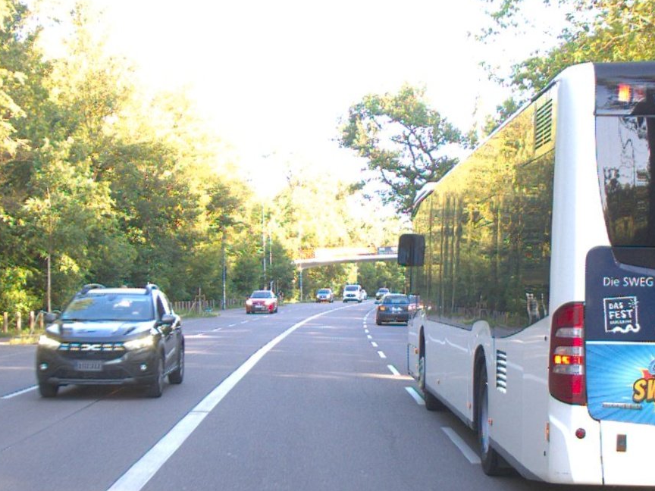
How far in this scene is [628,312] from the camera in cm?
664

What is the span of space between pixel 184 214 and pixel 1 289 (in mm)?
25340

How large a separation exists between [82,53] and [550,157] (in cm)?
6108

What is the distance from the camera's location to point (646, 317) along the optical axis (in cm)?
660

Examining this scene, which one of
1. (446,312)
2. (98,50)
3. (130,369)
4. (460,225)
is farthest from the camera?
(98,50)

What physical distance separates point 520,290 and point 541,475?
1.45 m

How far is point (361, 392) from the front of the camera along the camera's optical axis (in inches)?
782

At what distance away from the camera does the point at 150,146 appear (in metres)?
69.2

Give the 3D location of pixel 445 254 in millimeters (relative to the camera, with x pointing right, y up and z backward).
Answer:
(1390, -111, -14470)

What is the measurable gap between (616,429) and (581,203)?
122 centimetres

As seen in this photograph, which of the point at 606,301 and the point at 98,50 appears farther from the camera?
the point at 98,50

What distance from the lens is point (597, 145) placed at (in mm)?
6755

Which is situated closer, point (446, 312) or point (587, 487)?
point (587, 487)

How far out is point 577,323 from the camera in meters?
7.11

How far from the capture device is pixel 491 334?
10.3 metres

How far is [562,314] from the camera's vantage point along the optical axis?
7.44 meters

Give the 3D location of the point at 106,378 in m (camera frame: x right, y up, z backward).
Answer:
(-3.22, -1.85, -17.76)

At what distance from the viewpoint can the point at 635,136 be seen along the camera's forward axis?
21.8 ft

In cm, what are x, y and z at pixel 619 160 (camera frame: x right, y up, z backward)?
(157, 44, -663)

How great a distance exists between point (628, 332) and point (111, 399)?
12.5 meters

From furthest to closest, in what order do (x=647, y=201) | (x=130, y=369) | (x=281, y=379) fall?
(x=281, y=379) > (x=130, y=369) > (x=647, y=201)

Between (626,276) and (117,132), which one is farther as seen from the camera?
(117,132)

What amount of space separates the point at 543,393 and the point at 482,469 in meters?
3.25
